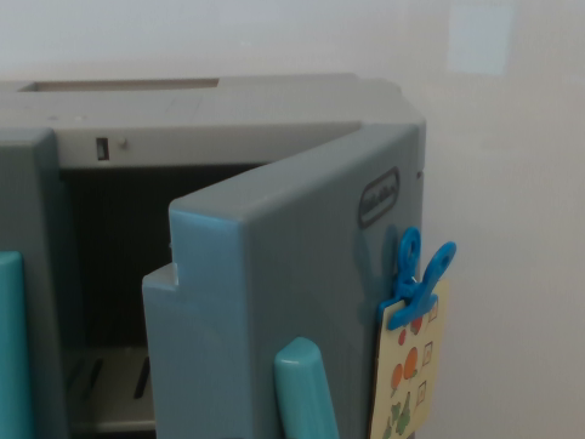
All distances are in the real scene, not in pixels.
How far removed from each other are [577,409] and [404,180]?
31.3 cm

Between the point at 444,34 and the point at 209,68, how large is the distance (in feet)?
0.495

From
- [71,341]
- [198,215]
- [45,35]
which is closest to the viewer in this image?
[198,215]

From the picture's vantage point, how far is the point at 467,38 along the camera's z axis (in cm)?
47.6

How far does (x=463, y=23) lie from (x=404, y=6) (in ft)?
0.127

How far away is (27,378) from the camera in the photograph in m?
0.301

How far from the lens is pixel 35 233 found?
11.62 inches

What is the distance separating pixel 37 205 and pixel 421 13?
0.930 feet

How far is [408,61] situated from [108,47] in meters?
0.191

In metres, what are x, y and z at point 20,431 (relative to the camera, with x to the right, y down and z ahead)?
(-0.111, 0.086, 0.300)

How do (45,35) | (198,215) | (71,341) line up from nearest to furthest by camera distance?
(198,215)
(71,341)
(45,35)

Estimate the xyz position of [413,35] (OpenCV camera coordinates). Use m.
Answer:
(0.076, -0.116, 0.474)

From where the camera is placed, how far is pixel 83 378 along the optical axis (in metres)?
0.352

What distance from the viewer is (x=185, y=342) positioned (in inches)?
9.20

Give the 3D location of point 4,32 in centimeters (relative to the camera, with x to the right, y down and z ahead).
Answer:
(-18.1, -11.8, 46.1)

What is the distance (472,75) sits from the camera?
48.2 cm

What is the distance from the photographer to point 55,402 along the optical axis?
12.54 inches

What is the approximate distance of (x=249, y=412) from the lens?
23.0cm

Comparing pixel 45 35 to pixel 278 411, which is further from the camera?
pixel 45 35

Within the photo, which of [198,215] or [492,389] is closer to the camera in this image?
[198,215]

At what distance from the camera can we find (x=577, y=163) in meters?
0.501

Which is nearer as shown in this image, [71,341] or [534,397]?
[71,341]

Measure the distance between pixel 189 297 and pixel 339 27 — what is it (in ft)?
0.949
